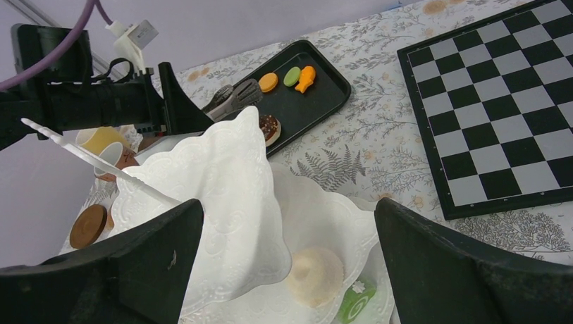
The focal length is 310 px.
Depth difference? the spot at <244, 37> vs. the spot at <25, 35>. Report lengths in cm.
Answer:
44.2cm
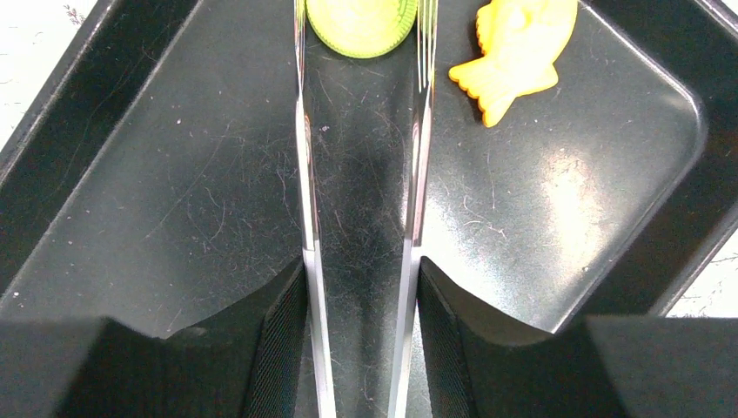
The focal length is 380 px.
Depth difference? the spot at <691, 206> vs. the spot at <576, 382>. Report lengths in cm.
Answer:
11.8cm
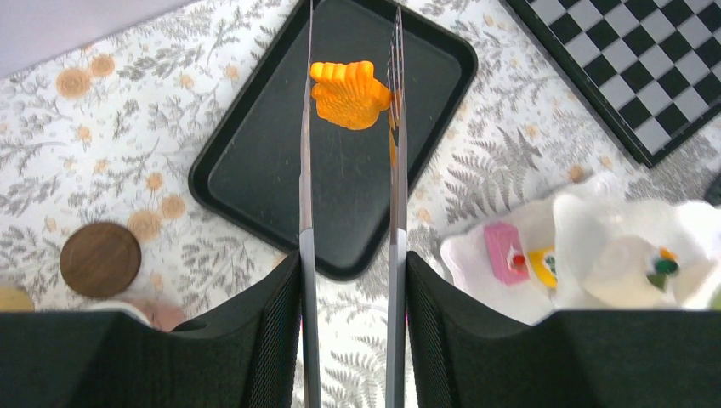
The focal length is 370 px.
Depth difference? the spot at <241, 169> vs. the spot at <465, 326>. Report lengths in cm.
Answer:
38.0cm
